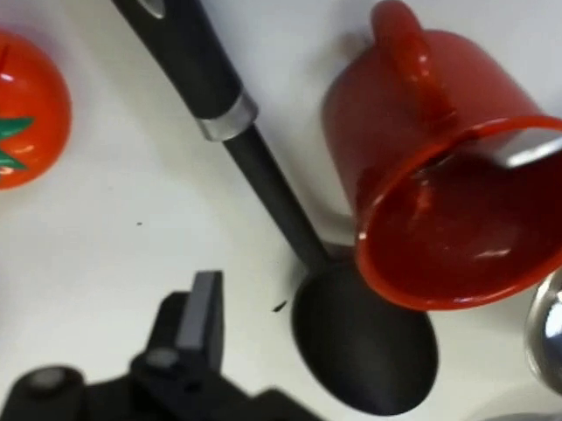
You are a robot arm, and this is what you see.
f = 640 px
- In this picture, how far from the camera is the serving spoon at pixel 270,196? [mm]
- 273 mm
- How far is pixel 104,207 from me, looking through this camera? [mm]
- 296 mm
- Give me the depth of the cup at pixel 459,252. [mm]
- 260 mm
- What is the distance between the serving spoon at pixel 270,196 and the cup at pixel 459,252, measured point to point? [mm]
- 81 mm
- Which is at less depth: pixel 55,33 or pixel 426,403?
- pixel 55,33
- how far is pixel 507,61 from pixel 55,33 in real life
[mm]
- 188 mm
